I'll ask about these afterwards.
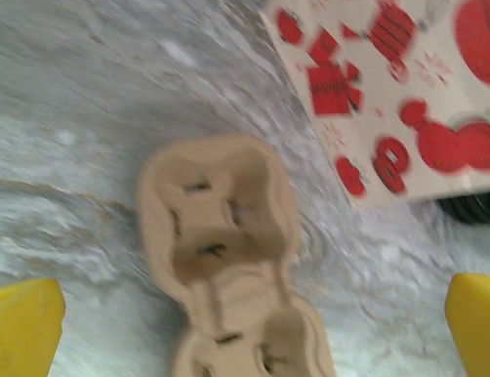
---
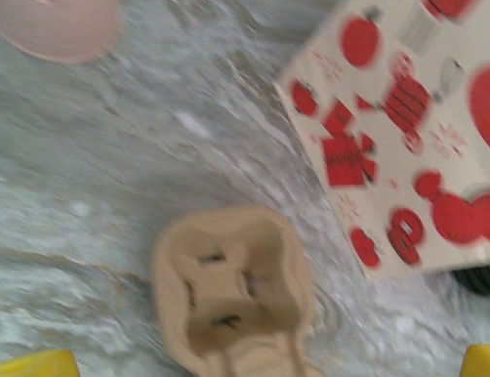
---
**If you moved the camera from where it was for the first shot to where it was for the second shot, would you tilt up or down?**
up

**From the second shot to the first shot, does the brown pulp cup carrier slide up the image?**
yes

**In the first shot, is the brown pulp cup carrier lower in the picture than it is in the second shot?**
no

